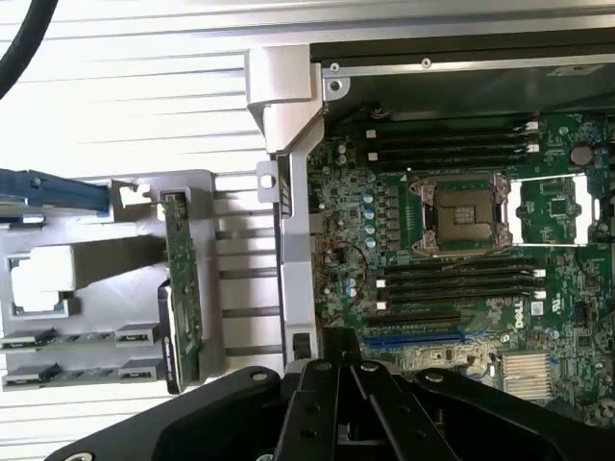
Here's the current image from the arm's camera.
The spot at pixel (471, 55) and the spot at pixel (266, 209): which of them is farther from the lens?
The spot at pixel (266, 209)
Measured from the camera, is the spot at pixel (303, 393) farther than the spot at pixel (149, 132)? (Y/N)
N
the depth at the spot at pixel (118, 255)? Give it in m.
About 0.296 metres
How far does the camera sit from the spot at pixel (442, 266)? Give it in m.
About 0.360 metres
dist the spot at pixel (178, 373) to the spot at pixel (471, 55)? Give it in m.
About 0.302 metres
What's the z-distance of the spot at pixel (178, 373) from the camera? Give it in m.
About 0.302 metres
